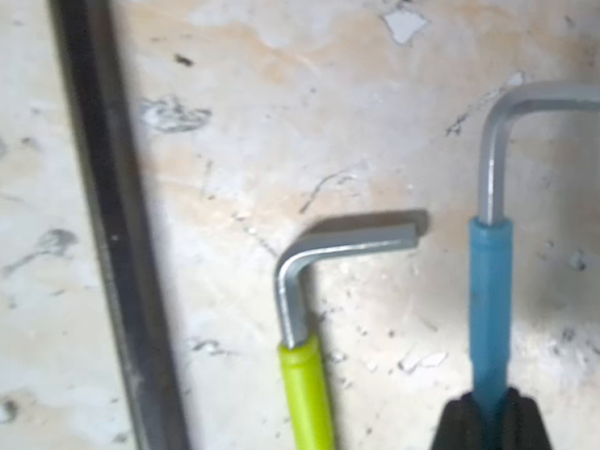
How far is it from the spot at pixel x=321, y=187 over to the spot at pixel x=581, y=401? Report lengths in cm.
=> Somewhere around 7.1 cm.
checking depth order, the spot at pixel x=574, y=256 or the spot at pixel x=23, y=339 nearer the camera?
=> I'd say the spot at pixel x=574, y=256.
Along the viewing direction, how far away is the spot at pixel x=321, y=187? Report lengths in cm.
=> That's 11.6 cm.
